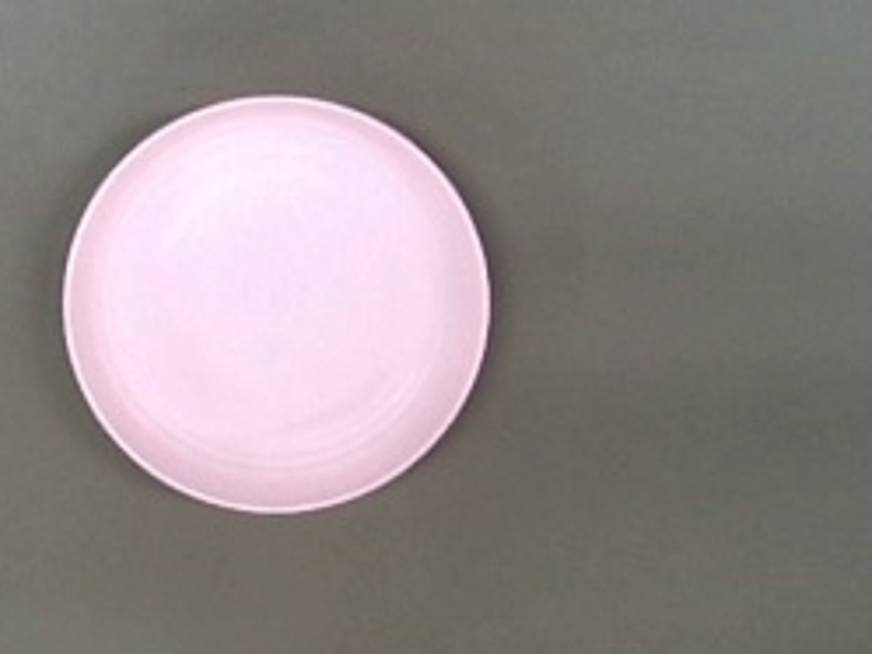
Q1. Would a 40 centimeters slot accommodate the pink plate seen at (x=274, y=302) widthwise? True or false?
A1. True

